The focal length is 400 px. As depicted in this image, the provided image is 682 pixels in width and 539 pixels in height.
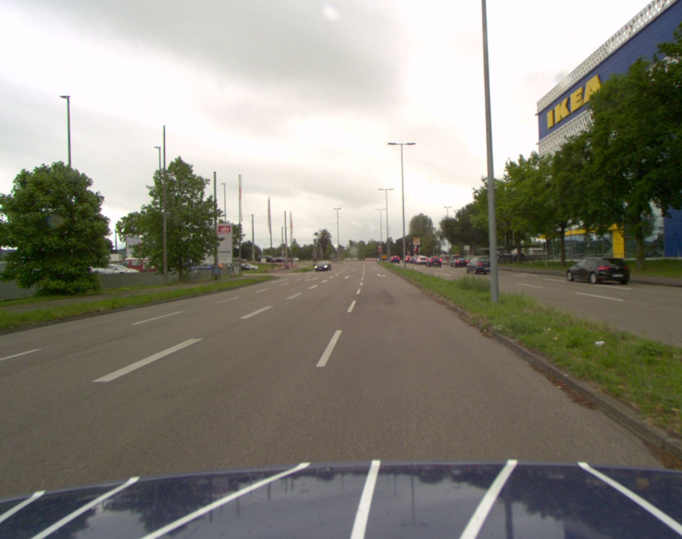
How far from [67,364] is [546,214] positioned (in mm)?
39211

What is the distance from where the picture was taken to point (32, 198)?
20.0 m

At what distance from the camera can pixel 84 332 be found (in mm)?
11533

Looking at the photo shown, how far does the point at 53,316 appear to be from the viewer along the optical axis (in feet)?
43.5

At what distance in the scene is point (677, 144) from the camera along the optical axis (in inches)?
731

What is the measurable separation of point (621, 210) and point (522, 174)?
14.2 meters

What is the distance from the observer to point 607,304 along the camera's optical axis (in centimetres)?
1172

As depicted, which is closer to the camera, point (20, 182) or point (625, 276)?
point (625, 276)

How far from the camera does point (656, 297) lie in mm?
13657

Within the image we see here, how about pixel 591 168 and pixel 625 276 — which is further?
pixel 591 168

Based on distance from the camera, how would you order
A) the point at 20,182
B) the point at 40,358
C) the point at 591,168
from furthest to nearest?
the point at 591,168, the point at 20,182, the point at 40,358

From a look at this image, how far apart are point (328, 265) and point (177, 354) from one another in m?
51.1

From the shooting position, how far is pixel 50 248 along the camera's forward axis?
19777 mm

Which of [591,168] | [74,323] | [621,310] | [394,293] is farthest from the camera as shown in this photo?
[591,168]

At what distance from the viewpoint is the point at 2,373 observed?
7429 mm

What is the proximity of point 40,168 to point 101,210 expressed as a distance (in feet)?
10.2

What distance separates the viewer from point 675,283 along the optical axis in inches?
755

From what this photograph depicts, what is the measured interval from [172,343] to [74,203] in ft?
53.3

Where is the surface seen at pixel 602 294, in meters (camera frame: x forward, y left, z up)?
(14.76, -10.15, -0.96)

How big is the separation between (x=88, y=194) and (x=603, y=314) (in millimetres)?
22561

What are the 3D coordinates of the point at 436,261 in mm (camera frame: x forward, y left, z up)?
(54445, -13388, 1091)

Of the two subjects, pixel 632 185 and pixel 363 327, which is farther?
pixel 632 185

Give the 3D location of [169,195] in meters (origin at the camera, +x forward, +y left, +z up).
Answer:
(32.27, 12.97, 5.72)
